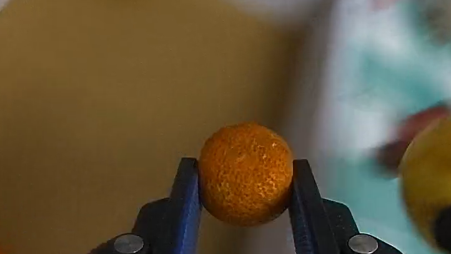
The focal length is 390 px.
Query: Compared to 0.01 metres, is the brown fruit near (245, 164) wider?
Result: Yep.
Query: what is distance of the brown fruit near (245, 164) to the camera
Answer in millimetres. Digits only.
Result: 108
